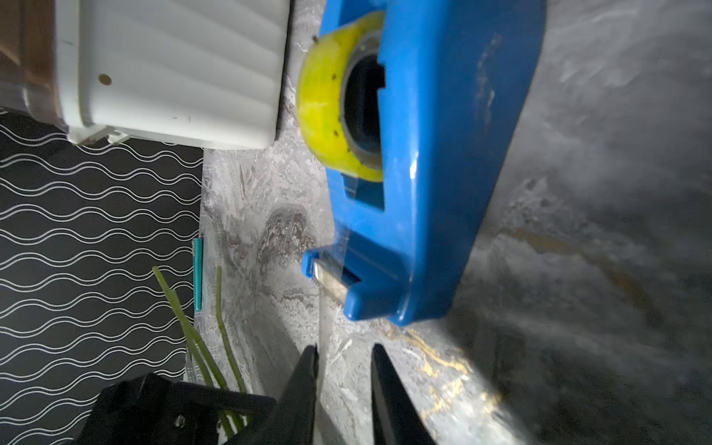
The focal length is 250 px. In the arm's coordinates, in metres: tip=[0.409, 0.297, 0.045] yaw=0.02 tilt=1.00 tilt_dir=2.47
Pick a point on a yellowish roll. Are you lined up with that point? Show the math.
Yellowish roll: at (320, 82)
Going straight down, the gripper lands at: (402, 339)
Error right in the picture ≈ 0.025 m, after correcting for the viewing angle (in raw pixels, the point is left of the landing spot)
Error up in the picture ≈ 0.080 m
Picture right, in the arm's axes = (cos(yaw), sin(yaw)) = (cos(0.02), sin(0.02)) = (1.000, 0.020)
Picture up, in the arm's axes = (-sin(yaw), cos(yaw)) = (-0.020, 1.000)
Move = error right × picture right + error up × picture up = 0.025 × (1.000, 0.020) + 0.080 × (-0.020, 1.000) = (0.023, 0.081) m
Goal = tip + move = (0.409, 0.297) + (0.023, 0.081) = (0.432, 0.378) m
Length of the move = √(0.023² + 0.081²) = 0.084 m
Lined up (within 0.02 m)? 0.084 ≥ 0.02, so no
